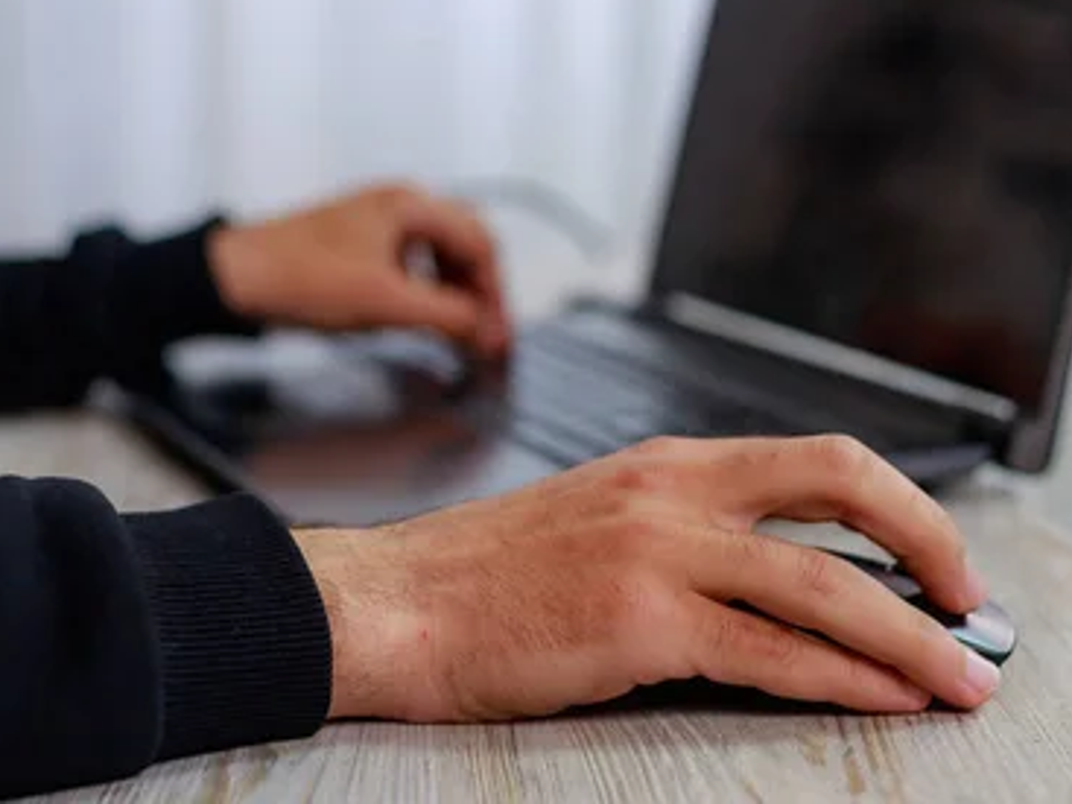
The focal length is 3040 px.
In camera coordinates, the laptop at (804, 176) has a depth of 1085 millimeters.
